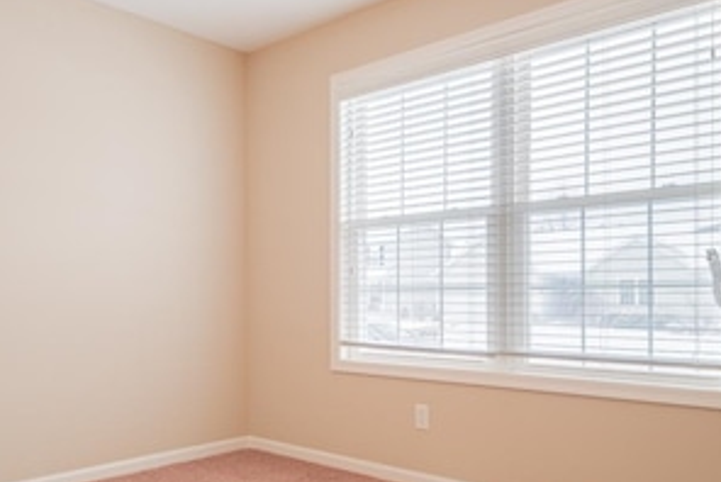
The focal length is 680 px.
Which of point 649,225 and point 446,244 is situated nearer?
point 649,225

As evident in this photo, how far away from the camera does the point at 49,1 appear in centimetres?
332

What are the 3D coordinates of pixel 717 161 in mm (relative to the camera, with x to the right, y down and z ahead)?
(1292, -276, 2758)

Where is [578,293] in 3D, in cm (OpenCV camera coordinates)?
(90, 24, 304)

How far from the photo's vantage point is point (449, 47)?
3.49m

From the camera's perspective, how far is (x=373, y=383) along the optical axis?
3654mm

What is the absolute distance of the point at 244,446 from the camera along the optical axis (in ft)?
13.6

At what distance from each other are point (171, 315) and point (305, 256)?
0.86 metres

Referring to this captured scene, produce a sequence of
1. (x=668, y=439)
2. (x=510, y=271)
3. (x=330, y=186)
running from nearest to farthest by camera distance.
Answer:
(x=668, y=439), (x=510, y=271), (x=330, y=186)

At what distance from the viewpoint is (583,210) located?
3054 millimetres

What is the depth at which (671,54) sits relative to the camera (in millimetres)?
2889

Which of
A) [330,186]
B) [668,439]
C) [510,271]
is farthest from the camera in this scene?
[330,186]

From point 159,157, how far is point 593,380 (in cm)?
252

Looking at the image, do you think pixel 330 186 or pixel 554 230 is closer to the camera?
pixel 554 230

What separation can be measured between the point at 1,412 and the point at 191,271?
53.3 inches

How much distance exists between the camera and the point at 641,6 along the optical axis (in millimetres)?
2948

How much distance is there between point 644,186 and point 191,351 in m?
2.50

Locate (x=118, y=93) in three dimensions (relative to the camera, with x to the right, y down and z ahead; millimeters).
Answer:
(-1326, -790, 3618)

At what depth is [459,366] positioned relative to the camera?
3.41 meters

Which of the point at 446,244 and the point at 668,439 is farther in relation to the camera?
the point at 446,244

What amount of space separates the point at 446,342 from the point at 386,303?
429 mm

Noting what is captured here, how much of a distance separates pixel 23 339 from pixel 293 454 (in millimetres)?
1701

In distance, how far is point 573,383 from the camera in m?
2.99
